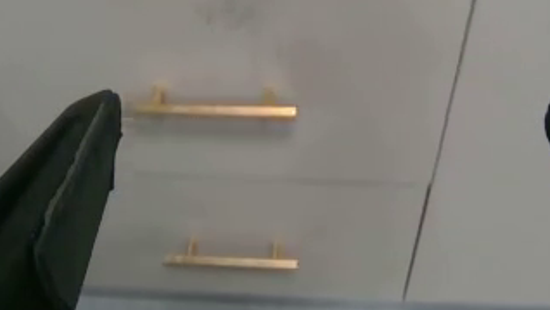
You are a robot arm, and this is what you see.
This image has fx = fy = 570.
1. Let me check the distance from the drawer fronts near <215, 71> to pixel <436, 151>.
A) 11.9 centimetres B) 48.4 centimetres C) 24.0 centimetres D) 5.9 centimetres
C
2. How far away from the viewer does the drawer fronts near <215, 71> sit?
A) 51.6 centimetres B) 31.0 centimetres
A
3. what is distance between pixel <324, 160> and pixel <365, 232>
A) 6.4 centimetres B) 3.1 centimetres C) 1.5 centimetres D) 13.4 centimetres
D
